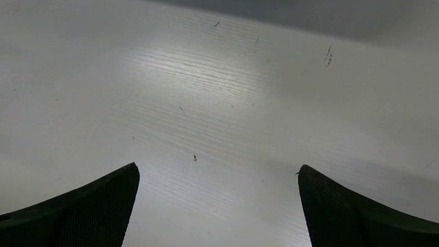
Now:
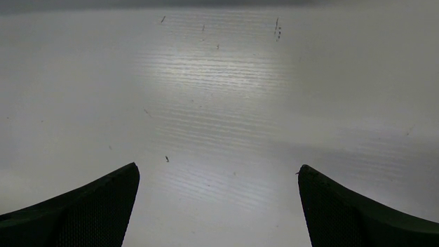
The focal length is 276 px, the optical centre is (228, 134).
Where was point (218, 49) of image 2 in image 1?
[268, 63]
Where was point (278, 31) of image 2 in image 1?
[329, 58]
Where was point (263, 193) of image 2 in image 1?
[288, 202]
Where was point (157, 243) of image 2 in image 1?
[167, 239]
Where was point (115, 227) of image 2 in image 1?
on the gripper
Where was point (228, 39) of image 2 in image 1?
[280, 56]
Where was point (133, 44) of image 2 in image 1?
[180, 41]
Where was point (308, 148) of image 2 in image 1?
[339, 166]
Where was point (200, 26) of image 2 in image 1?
[254, 38]
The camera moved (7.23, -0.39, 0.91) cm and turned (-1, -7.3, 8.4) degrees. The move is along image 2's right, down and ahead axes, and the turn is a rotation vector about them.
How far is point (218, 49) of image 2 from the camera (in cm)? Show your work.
In image 1: (268, 63)
Lens distortion: small
Corrected for the turn = (268, 63) rotated by (1, 7.3, -8.4) degrees = (293, 48)
Parallax in x = 293 - 218 = 75 px
Pixels from centre = 293 - 228 = 65 px
Depth = (focal length × move right - pixels from centre × move ahead) / parallax = (276 × 7.23 - 65 × 0.91) / 75 = (1995.48 - 59.15) / 75 = 1936.33 / 75 = 25.8 cm
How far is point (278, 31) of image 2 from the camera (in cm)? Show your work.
In image 1: (329, 58)
Lens distortion: small
Corrected for the turn = (329, 58) rotated by (1, 7.3, -8.4) degrees = (358, 31)
Parallax in x = 358 - 278 = 80 px
Pixels from centre = 358 - 228 = 130 px
Depth = (focal length × move right - pixels from centre × move ahead) / parallax = (276 × 7.23 - 130 × 0.91) / 80 = (1995.48 - 118.3) / 80 = 1877.18 / 80 = 23.5 cm
